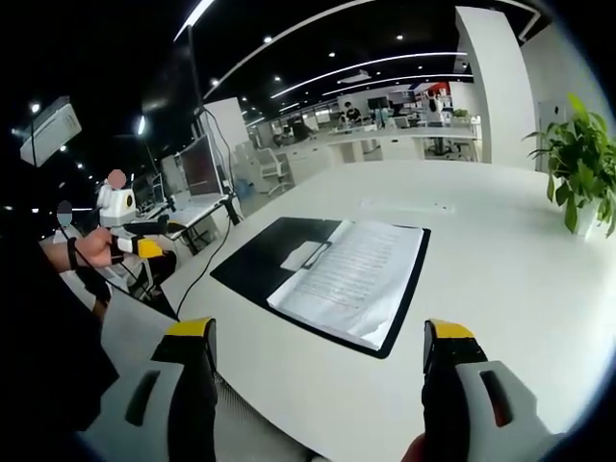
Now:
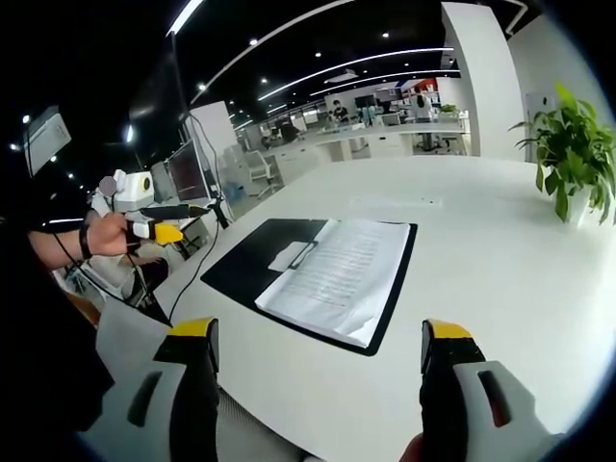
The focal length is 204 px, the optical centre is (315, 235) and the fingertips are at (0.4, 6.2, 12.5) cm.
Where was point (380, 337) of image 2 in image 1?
[392, 340]
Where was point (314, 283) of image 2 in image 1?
[327, 284]
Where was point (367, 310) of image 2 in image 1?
[380, 313]
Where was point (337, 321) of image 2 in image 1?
[350, 323]
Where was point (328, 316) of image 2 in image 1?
[342, 317]
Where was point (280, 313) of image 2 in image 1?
[293, 312]
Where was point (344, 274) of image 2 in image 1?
[358, 276]
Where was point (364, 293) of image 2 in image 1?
[378, 296]
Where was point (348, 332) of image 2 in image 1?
[362, 334]
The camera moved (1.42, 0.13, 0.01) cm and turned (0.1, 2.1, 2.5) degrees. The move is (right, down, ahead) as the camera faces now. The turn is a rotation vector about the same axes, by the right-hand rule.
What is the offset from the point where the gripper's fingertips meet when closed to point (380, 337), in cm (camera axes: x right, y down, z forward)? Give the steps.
Match in image 1: (392, 340)
Lens distortion: too large to triangulate
Estimated depth ≈ 23.9 cm
Right of the camera ≈ 8.7 cm
Down from the camera ≈ 13.7 cm
From the fingertips = (right, down, depth) - fingertips = (8.7, 13.7, 23.9) - (0.4, 6.2, 12.5) = (8.3, 7.5, 11.4) cm
Between the fingers? no
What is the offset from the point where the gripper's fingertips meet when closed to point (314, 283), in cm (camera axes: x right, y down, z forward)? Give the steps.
Match in image 1: (327, 284)
Lens distortion: small
Corrected for the turn = (327, 284) rotated by (-0.1, -2.1, -2.5) degrees = (322, 284)
Shift in x = 322 - 314 = 8 px, too small to triangulate
Estimated depth ≈ 35.3 cm
Right of the camera ≈ -0.3 cm
Down from the camera ≈ 8.5 cm
From the fingertips = (right, down, depth) - fingertips = (-0.3, 8.5, 35.3) - (0.4, 6.2, 12.5) = (-0.7, 2.3, 22.8) cm
Between the fingers? no
